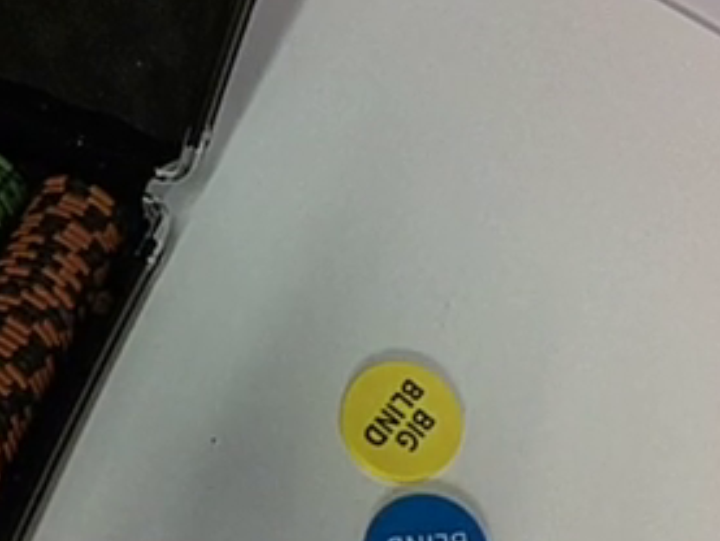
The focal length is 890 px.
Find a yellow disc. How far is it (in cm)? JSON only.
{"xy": [401, 409], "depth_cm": 35.4}
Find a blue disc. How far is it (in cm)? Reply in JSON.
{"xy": [424, 539], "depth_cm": 33.2}
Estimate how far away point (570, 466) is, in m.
0.363
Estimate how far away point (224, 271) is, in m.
0.370
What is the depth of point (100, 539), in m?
0.312
